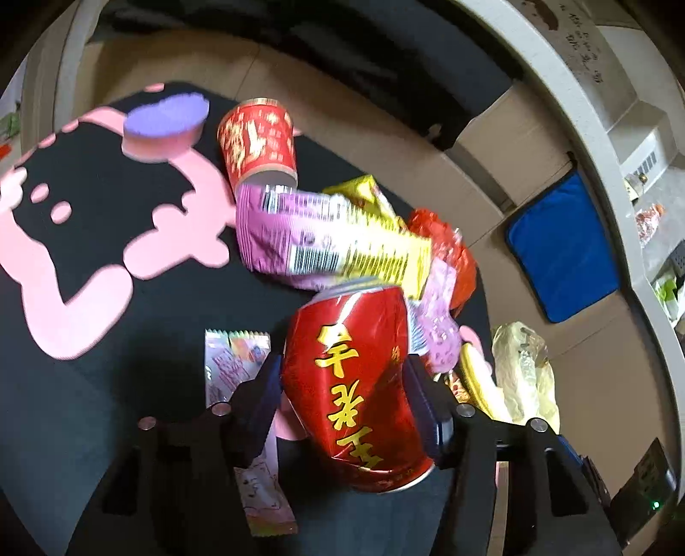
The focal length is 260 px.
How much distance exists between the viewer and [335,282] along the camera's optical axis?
0.166 metres

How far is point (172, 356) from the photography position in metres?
0.117

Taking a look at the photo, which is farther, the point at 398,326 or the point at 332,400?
the point at 398,326

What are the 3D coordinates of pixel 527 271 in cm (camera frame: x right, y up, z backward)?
(34.6, 3.3, -41.0)

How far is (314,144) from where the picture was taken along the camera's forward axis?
0.307 meters

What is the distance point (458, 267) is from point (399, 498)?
0.196 metres

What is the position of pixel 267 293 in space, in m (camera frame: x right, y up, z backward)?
(-0.051, -0.003, -0.172)

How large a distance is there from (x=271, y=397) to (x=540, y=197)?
0.433m

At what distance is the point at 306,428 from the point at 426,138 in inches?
13.71

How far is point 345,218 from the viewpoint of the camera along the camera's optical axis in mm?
153

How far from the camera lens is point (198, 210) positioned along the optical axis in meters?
0.171

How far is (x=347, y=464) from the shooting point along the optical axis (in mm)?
95

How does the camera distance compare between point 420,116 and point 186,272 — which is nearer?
point 186,272

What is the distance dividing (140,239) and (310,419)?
152 mm

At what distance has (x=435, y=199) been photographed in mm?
360

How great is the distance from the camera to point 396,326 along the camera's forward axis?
0.403ft

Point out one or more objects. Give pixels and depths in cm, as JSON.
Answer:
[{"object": "purple-topped sponge", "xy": [165, 124], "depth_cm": 15.6}, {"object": "purple wrapper", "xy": [274, 231], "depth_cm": 14.2}, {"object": "dented red drink can", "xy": [355, 385], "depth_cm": 10.7}, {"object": "yellow wrapper", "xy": [377, 252], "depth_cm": 15.8}, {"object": "pink sachet", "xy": [240, 355], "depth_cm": 14.1}]

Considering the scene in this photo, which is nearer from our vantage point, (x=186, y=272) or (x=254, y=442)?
(x=254, y=442)
